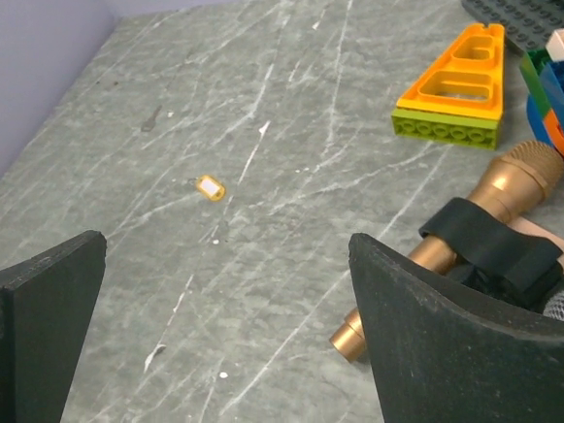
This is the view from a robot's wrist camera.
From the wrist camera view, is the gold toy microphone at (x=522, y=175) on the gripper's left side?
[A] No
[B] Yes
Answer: A
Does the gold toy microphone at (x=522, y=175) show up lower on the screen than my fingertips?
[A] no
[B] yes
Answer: A
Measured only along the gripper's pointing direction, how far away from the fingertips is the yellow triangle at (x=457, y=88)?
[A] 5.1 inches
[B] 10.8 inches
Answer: B
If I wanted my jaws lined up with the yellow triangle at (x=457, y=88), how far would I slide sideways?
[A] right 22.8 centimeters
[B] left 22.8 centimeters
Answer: A
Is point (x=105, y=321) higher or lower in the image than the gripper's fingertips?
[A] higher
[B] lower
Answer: B
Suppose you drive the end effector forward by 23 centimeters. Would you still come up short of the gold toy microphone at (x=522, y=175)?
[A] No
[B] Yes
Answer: A
